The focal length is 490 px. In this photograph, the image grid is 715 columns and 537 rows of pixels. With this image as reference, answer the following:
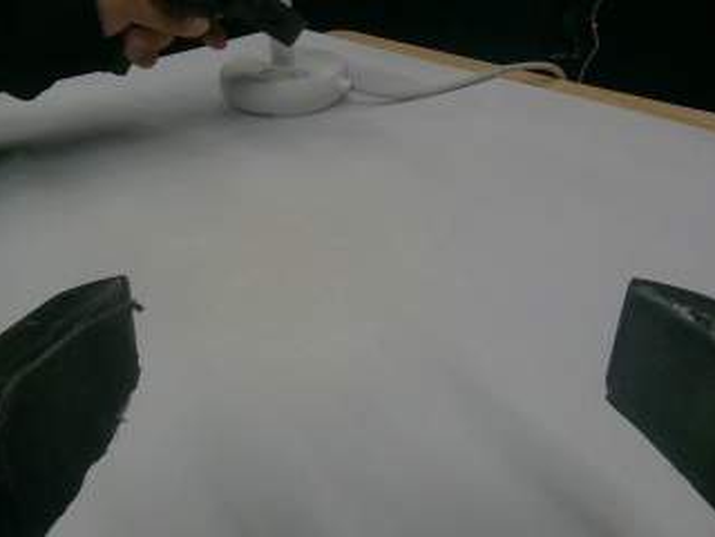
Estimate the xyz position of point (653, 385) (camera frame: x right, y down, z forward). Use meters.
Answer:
(0.048, 0.019, 0.083)

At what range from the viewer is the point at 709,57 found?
1.56 m

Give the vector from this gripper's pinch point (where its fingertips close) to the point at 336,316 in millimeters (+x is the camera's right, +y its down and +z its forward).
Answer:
(-11, 16, 115)

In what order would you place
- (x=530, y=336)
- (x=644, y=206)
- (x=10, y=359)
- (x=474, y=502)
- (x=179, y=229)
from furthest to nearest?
(x=644, y=206) > (x=179, y=229) > (x=530, y=336) > (x=474, y=502) > (x=10, y=359)

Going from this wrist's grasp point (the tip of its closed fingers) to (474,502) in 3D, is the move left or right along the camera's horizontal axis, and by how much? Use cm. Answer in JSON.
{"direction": "right", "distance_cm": 3.8}

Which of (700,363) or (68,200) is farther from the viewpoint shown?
(68,200)

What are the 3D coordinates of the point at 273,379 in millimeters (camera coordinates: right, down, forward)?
(-35, 45, 198)

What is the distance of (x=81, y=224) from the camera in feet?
0.93

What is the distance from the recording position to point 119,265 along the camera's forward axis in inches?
10.02

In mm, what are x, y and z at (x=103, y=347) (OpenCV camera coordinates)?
(-40, 13, 74)

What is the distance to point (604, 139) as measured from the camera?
0.38 metres

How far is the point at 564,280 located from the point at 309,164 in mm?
186

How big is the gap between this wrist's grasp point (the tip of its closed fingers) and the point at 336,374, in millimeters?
96

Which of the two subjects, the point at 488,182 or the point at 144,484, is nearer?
the point at 144,484

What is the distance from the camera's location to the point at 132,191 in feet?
1.04

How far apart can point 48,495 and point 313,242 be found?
0.711 ft

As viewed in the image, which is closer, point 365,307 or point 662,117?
point 365,307

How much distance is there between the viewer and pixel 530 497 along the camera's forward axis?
0.16 m

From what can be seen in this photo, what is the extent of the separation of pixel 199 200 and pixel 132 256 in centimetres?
6.4

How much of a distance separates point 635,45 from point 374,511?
6.432 ft

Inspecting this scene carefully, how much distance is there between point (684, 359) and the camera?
0.08 meters

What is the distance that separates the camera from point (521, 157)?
354mm

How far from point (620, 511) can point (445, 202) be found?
7.51 inches

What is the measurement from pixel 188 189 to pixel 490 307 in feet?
0.68

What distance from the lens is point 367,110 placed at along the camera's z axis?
1.395ft

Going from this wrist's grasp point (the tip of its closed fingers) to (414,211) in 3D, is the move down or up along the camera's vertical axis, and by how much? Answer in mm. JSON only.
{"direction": "up", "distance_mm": 41}

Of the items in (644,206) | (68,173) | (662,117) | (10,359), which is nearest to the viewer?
(10,359)
